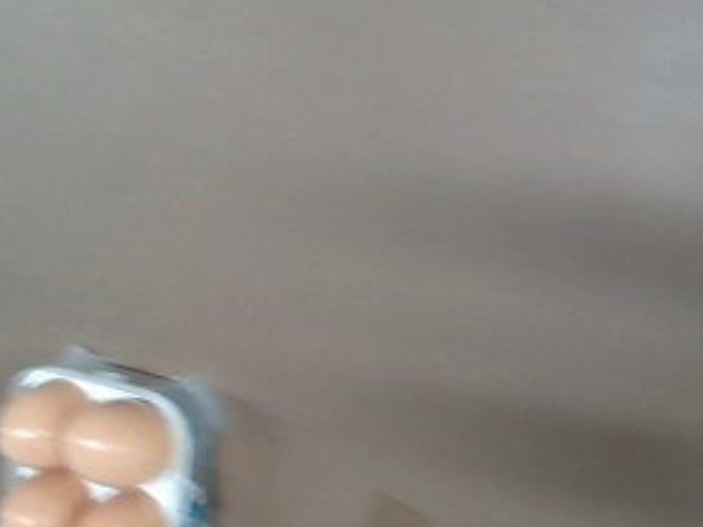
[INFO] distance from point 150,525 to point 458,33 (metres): 0.269
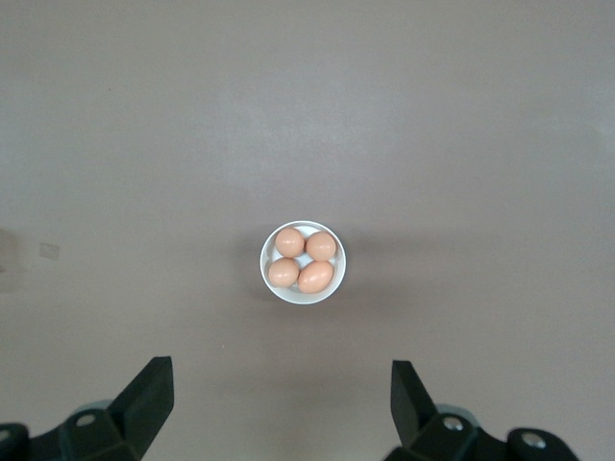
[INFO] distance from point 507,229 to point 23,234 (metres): 0.733
